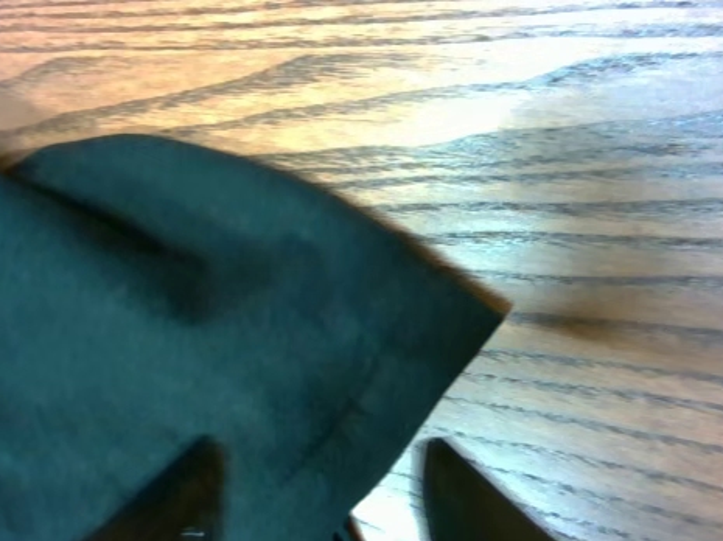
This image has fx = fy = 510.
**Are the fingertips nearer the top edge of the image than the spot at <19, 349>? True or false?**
False.

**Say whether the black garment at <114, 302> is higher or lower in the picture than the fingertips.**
In the picture, the black garment at <114, 302> appears higher than the fingertips.

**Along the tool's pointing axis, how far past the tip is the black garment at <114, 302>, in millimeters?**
About 74 mm along the axis.

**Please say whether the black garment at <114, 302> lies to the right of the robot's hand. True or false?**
false

